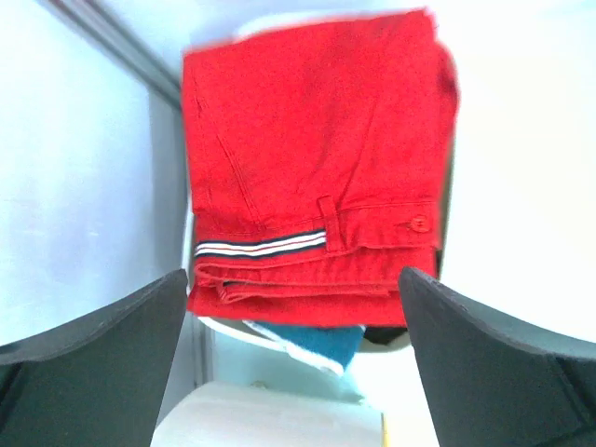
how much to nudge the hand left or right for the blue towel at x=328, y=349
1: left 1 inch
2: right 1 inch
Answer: 2
